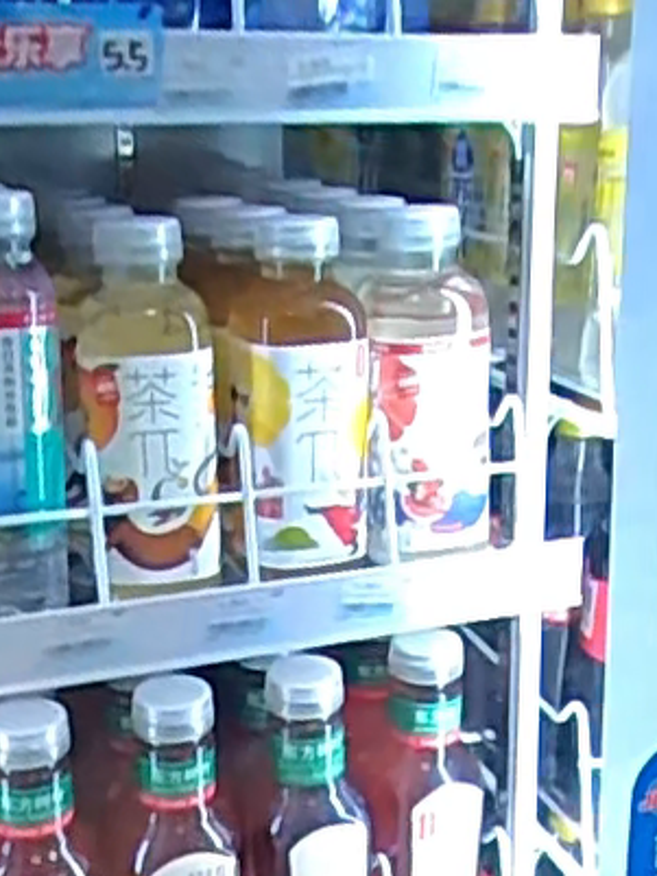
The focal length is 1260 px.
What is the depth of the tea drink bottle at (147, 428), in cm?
61.8
